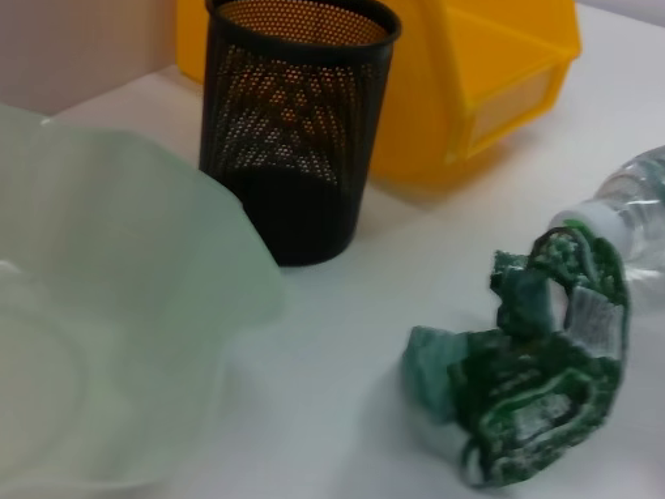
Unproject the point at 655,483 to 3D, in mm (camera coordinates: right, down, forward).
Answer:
(114, 83, 285)

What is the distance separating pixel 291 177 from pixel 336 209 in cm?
3.0

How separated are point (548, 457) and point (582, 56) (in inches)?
18.61

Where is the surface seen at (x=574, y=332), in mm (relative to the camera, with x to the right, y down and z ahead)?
(79, 27, 263)

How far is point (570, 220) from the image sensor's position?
0.352 meters

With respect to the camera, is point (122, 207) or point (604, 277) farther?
point (122, 207)

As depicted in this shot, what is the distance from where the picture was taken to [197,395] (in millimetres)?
282

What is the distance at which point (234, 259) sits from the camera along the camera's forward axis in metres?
0.279

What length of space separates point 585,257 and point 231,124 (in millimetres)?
152

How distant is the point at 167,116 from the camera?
0.464 m

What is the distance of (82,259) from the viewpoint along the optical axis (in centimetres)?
32.3

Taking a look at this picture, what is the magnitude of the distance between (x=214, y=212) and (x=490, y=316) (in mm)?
135

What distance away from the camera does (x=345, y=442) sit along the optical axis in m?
0.279

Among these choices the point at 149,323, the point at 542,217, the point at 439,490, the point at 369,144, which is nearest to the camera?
the point at 439,490

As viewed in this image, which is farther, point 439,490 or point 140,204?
point 140,204

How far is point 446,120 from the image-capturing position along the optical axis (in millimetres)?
395

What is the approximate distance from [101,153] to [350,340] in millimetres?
128

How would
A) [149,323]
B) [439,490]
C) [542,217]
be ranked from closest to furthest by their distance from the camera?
[439,490]
[149,323]
[542,217]

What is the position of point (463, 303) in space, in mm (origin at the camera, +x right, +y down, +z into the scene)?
(59, 25, 359)

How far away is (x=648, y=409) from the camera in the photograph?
319 mm

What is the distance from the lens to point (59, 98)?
17.53 inches

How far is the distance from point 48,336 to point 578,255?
19.7 cm

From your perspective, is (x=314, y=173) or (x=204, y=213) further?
(x=314, y=173)
